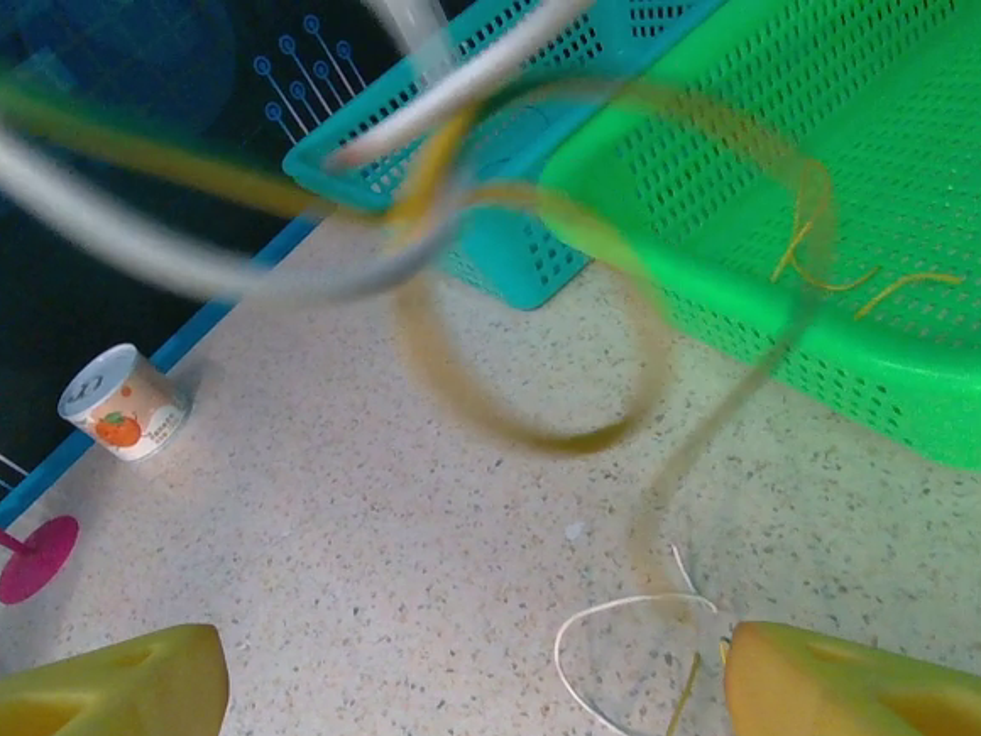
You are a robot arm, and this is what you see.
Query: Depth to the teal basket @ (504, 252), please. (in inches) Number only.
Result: 14.5
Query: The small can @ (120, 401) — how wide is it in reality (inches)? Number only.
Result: 3.5
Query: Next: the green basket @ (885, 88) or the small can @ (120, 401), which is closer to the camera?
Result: green basket
